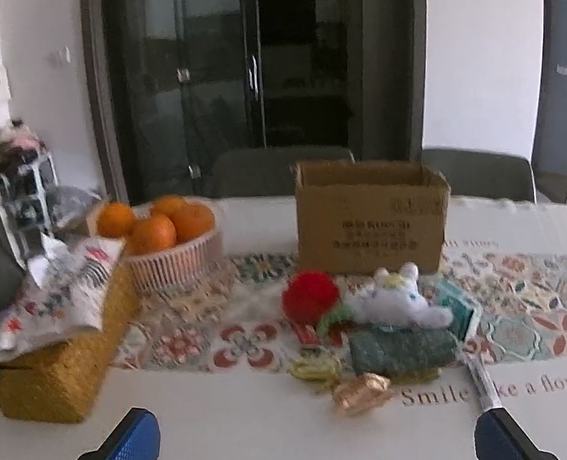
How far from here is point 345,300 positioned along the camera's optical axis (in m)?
0.506

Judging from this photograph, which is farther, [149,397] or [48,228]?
[48,228]

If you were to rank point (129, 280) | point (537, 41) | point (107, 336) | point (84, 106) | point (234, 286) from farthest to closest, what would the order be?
point (84, 106)
point (537, 41)
point (234, 286)
point (129, 280)
point (107, 336)

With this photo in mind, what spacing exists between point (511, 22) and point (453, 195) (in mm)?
1151

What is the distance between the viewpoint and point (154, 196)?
2022mm

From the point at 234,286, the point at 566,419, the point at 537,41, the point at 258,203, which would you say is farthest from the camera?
the point at 537,41

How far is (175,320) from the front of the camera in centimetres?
54.3

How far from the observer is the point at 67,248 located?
0.444 metres

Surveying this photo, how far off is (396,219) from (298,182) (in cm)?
15.9

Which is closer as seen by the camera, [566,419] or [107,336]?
[566,419]

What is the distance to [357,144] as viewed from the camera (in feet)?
6.426

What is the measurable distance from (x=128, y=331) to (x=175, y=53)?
5.192ft

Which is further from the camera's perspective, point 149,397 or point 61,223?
point 61,223

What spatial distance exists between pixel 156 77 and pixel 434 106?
1.326m

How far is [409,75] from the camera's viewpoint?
5.378ft

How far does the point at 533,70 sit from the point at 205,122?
161.5cm

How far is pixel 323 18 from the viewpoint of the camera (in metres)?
1.723

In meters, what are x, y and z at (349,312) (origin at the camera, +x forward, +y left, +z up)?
(0.485, -0.086, -0.106)

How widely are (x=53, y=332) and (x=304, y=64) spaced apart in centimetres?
181.0

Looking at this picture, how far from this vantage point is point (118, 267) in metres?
0.527

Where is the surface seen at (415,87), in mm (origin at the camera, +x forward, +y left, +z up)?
(1574, -568, 664)

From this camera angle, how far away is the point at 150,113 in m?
1.831

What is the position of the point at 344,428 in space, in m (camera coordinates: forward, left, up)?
(0.351, -0.061, -0.202)
